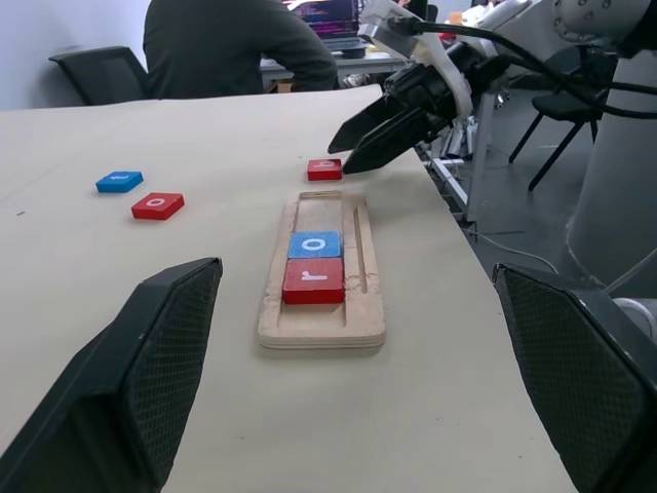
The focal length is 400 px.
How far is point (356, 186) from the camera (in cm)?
33.1
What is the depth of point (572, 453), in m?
0.071
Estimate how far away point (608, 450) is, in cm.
6.2
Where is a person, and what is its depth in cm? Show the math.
Location: (236, 46)
Endpoints: (143, 49), (327, 49)
Size in pixels = 327 - 143 = 184 px
Real size ~ 47.1 cm
Depth = focal length * real size / size in pixels = 400 * 47.1 / 184 = 102.4 cm
